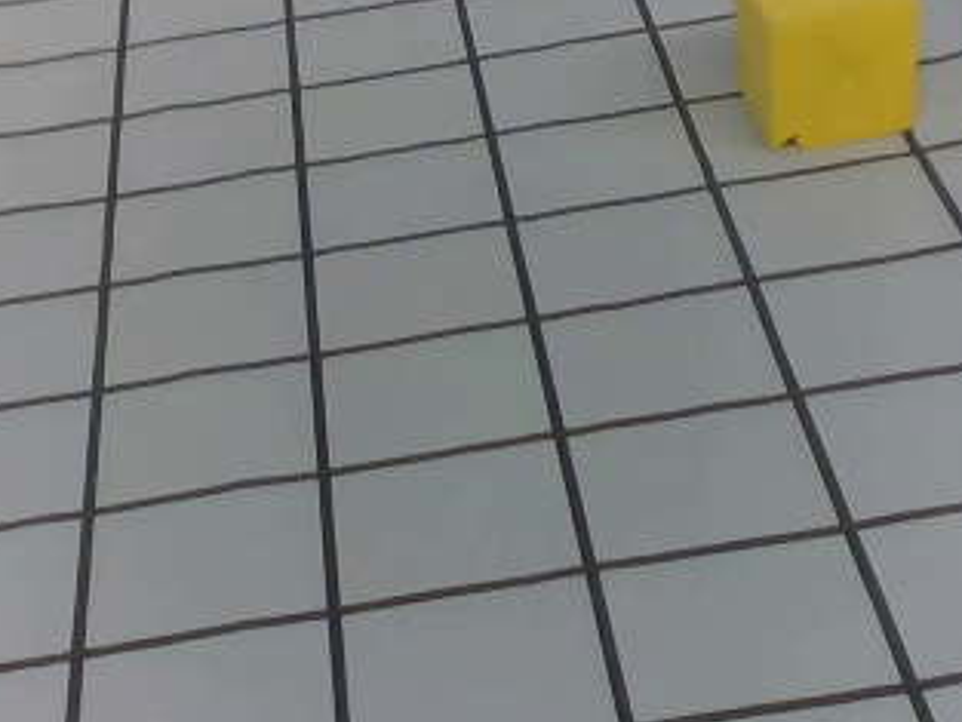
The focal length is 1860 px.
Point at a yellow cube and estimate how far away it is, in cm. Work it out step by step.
Location: (825, 16)
Opposite edges: (737, 46), (918, 36)
Span in pixels = √((918 - 737)² + (46 - 36)²) = 181 px
Physical span ≈ 4.6 cm
Distance from the camera = focal length · physical span / span in pixels = 1860 · 4.6 / 181 = 47.3 cm
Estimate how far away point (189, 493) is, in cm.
39.6
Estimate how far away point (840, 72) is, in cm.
45.8
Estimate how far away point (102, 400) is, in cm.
42.5
